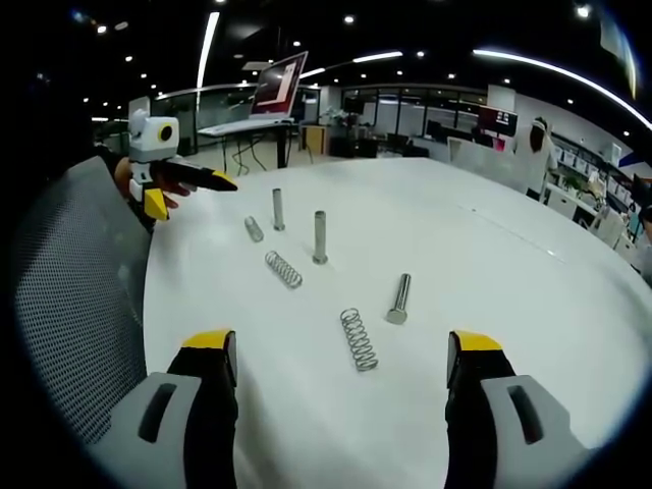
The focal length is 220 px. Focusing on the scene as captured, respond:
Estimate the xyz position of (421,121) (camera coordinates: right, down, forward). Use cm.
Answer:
(204.8, -279.4, 426.0)

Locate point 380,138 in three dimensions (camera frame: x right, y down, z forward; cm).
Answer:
(117.5, -260.4, 500.0)

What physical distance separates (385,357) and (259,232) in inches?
8.59

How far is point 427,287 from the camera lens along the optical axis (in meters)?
0.208

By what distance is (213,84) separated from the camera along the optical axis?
352.6 centimetres

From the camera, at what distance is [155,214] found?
0.170m

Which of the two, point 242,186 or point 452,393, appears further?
point 242,186

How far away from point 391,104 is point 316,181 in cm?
543.6

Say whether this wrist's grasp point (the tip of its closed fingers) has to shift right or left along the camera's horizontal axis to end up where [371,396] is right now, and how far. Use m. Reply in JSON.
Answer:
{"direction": "right", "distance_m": 0.020}

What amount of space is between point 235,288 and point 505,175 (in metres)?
1.261

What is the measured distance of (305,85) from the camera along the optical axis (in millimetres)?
4666

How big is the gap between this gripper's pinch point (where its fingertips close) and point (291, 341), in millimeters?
48

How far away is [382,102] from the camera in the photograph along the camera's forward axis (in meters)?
4.679

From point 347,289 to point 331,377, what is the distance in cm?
9.1

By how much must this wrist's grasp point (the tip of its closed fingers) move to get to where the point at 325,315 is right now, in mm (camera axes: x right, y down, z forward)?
(-12, 2, 51)

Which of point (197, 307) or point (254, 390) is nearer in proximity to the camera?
point (254, 390)

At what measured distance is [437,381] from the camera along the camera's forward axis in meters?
0.119

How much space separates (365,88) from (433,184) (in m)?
5.737

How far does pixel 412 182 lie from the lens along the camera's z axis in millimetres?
567

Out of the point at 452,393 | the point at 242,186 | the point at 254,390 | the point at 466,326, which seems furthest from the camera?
the point at 242,186

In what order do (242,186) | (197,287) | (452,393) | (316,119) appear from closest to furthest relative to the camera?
(452,393) < (197,287) < (242,186) < (316,119)

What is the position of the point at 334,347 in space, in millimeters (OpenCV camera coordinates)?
(0, 81, 149)

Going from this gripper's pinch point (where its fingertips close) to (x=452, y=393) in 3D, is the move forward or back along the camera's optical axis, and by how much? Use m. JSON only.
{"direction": "back", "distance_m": 0.064}

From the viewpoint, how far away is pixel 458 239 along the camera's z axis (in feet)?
0.987

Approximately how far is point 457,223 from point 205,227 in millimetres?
437

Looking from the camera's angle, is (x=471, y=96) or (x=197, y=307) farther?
(x=471, y=96)

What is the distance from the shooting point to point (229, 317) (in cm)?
16.5
